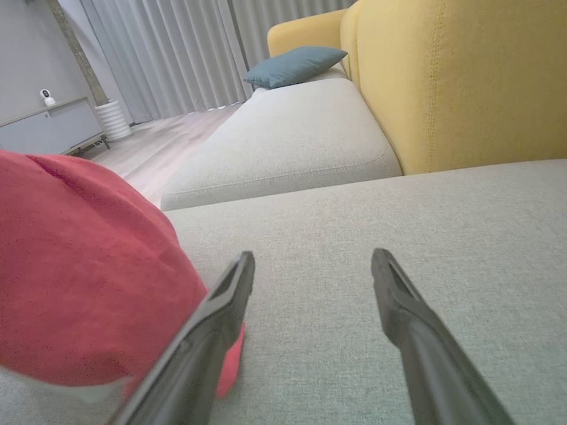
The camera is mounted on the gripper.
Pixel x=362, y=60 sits 1179 mm from the camera.
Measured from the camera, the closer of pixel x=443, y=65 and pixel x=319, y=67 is pixel x=443, y=65.
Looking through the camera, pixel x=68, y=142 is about 2598 mm away.
